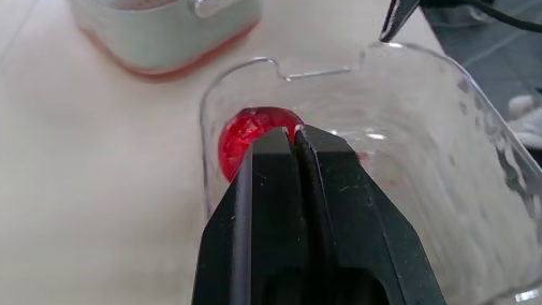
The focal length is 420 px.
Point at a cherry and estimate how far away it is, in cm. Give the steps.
Pixel: (250, 124)
Edges: (219, 156), (289, 110)
Size in pixels = sqrt((289 - 219)^2 + (156 - 110)^2) = 84 px
Real size: about 2.8 cm
Distance from the camera = focal length * real size / size in pixels = 420 * 2.8 / 84 = 14.0 cm
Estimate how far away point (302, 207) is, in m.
0.065
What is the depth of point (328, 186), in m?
0.068
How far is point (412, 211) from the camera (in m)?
0.252
